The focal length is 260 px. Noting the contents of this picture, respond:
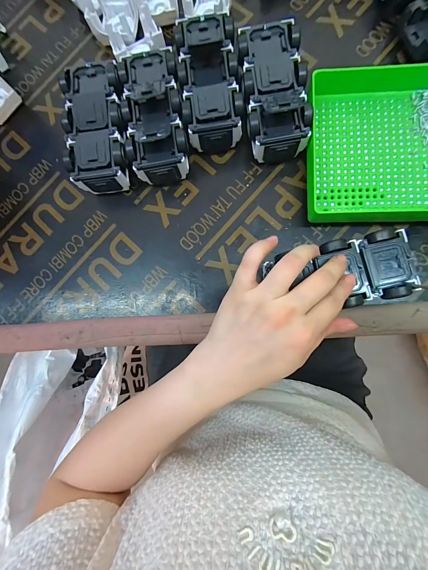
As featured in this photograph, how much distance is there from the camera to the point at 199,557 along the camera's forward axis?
17.0cm

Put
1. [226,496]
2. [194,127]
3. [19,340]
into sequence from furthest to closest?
[19,340]
[194,127]
[226,496]

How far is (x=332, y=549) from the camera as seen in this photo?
173mm

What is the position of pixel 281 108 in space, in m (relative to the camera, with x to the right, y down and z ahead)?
(0.061, -0.162, 0.240)

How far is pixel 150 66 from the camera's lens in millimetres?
281

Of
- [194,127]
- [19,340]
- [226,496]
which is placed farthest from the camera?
[19,340]

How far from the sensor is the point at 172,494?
0.213m

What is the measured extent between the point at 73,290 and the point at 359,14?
457 mm

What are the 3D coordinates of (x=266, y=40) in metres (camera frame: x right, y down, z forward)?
(0.055, -0.255, 0.272)

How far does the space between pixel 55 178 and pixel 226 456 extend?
0.357 metres

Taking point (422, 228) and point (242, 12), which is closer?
point (422, 228)

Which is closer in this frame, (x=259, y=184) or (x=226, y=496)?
(x=226, y=496)

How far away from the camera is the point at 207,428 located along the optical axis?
32.2 centimetres

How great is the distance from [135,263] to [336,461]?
272 mm

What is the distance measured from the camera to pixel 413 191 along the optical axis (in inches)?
10.56

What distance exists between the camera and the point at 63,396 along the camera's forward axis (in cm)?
71.2

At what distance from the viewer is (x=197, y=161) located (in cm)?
30.3

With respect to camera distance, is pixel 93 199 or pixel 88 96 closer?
pixel 88 96

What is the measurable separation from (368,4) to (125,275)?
1.366 feet

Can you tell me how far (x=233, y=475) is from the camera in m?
0.221

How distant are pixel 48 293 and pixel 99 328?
3.03 inches

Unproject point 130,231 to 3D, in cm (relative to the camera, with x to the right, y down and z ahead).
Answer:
(-9.6, -6.1, 30.2)

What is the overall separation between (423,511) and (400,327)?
0.145 meters
